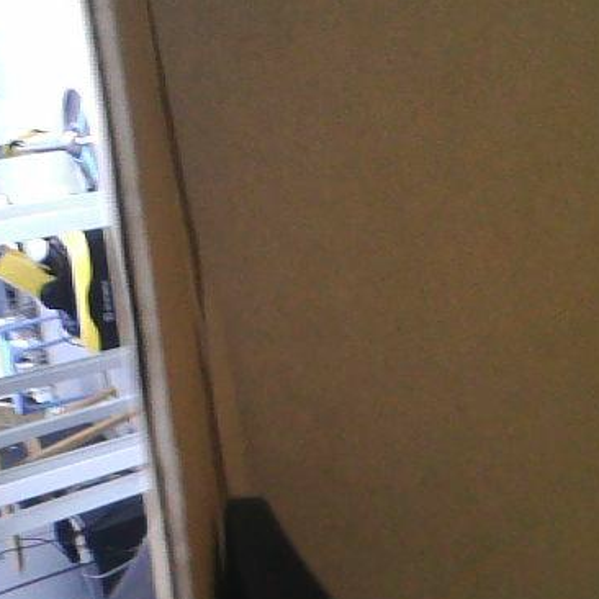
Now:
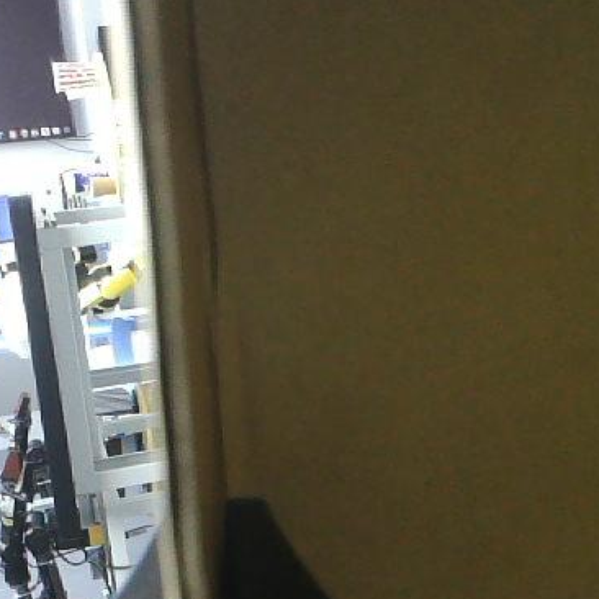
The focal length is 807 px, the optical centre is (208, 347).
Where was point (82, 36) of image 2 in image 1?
out of view
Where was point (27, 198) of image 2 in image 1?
out of view
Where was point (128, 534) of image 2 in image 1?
out of view
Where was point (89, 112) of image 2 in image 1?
out of view
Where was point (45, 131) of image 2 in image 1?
out of view
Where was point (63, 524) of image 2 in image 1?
out of view
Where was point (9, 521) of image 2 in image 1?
out of view
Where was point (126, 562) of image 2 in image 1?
out of view
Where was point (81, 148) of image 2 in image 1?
out of view
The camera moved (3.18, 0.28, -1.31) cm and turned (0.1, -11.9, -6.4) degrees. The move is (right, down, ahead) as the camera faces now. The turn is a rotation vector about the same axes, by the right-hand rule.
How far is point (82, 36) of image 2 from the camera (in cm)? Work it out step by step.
Same point in image 1: out of view, so can't triangulate
Depth by eye ~ 553.2 cm
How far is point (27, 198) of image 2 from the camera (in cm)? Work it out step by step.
Same point in image 1: out of view, so can't triangulate
Depth by eye ~ 194.0 cm
